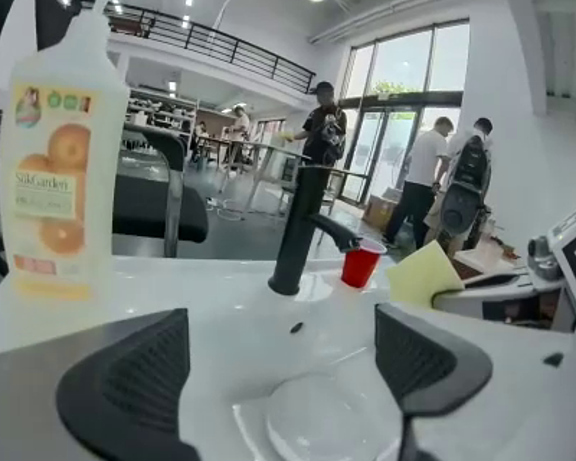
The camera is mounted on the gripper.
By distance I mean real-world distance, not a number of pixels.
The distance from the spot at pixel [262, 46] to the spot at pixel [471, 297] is 688cm.
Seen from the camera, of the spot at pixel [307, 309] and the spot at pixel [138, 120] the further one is the spot at pixel [138, 120].
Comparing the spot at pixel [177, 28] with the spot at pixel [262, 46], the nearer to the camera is the spot at pixel [177, 28].
